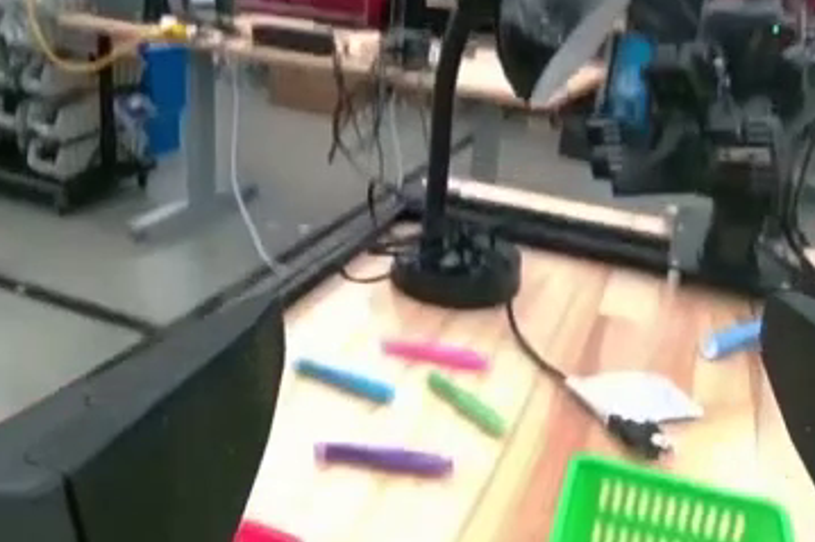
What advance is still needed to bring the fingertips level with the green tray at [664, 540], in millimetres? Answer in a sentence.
Ignoring sideways offset, the green tray at [664, 540] is ahead of the fingertips along the approach axis by 215 mm.
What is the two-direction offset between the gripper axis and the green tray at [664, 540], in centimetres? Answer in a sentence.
Aligning the claw with the green tray at [664, 540] in the gripper's own frame takes 9.7 cm right and 25.3 cm down.
